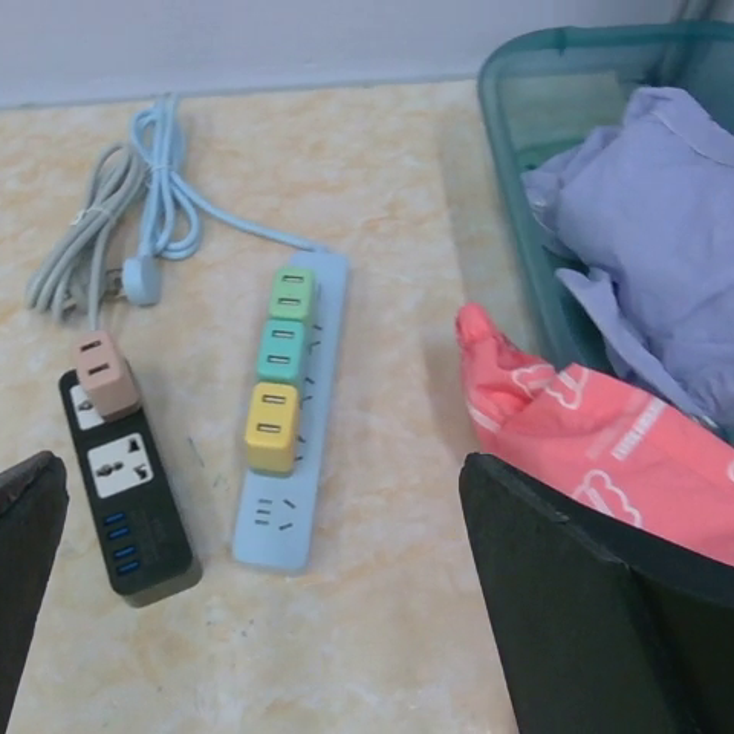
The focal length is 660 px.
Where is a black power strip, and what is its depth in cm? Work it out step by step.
Position in the image: (152, 565)
Edges: (87, 495), (165, 468)
Span in the image = √((165 − 87)² + (495 − 468)²) = 83 px
True span ≈ 4.9 cm
Distance from the camera = focal length × true span / span in the image = 660 × 4.9 / 83 = 39.0 cm
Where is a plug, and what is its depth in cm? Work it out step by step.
Position in the image: (106, 378)
Edges: (87, 334), (121, 414)
Span in the image = √((121 − 87)² + (414 − 334)²) = 87 px
True span ≈ 5.3 cm
Distance from the camera = focal length × true span / span in the image = 660 × 5.3 / 87 = 40.2 cm
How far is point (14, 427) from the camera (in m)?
0.46
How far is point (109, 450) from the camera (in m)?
0.41
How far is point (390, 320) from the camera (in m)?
0.48
